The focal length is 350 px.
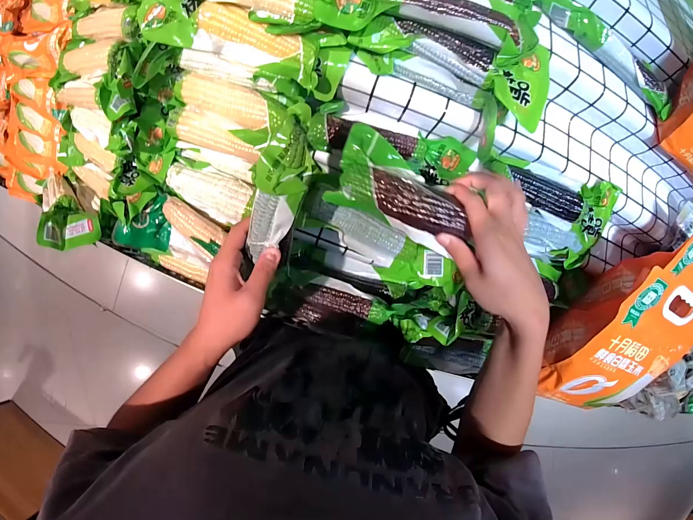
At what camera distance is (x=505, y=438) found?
337 millimetres

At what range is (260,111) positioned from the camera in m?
0.37

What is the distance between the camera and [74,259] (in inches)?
50.09

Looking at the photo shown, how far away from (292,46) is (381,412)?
405mm

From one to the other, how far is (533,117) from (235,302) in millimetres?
373

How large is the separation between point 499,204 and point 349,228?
205mm

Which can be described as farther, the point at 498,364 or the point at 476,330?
the point at 476,330

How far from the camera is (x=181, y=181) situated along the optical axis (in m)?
0.44

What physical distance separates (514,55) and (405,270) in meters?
0.33

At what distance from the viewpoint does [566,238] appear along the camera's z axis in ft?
1.43

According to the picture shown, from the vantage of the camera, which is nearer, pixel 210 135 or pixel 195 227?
pixel 210 135

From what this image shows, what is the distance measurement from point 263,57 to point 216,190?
19.1 cm

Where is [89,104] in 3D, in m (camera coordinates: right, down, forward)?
(-0.364, -0.214, 0.351)

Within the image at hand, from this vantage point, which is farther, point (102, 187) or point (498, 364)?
point (102, 187)

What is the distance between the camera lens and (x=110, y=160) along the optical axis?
0.41 meters

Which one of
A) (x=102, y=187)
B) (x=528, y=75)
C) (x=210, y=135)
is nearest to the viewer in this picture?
(x=528, y=75)

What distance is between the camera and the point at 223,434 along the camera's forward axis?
22.0cm

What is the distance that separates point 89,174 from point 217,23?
343 mm

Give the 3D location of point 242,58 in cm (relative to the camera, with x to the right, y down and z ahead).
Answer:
(-11.8, -22.9, 33.3)

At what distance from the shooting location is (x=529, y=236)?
435 mm

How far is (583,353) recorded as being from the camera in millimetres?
390

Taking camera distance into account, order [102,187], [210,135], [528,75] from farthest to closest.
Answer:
[102,187] → [210,135] → [528,75]

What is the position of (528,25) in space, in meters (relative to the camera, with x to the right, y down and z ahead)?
(0.203, -0.246, 0.271)
